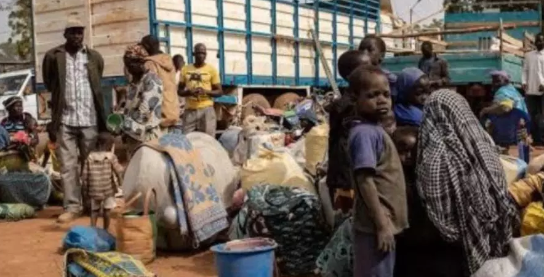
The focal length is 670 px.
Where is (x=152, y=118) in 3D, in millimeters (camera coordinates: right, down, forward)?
(-1043, -174, 5923)

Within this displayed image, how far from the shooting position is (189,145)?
539 cm

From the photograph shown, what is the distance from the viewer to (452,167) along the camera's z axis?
123 inches

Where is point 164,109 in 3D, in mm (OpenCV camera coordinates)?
(-1046, -277, 6584)

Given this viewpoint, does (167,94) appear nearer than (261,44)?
Yes

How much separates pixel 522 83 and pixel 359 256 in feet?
27.1

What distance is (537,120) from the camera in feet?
33.2

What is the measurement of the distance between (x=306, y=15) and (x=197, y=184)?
26.0 ft

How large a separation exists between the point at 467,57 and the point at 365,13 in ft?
14.8

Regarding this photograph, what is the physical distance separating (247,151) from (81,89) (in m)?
2.04

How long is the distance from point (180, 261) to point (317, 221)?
1176 millimetres

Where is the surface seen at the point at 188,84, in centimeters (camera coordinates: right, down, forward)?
(-93, -61, 759)

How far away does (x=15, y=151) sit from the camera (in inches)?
311

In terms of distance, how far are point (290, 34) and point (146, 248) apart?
25.4ft

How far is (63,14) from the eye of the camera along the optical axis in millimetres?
9606

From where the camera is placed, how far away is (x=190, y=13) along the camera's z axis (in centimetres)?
963

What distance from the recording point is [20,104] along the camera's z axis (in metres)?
9.15

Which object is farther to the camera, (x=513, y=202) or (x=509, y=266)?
(x=513, y=202)

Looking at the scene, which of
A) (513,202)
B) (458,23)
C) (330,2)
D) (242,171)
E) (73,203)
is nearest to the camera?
(513,202)

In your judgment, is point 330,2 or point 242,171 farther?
point 330,2

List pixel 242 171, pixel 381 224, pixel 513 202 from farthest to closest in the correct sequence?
1. pixel 242 171
2. pixel 513 202
3. pixel 381 224

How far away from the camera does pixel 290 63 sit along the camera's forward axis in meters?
12.2

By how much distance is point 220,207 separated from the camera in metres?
5.24
